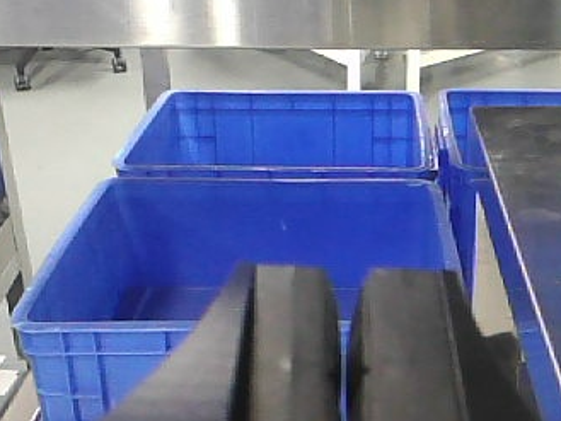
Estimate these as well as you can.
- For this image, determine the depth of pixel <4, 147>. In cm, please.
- 137cm
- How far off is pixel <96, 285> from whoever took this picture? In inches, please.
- 38in
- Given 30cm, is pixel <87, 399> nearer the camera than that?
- nope
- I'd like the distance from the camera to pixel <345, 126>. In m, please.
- 1.35m
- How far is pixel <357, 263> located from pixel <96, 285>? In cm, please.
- 34cm
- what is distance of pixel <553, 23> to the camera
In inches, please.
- 22in
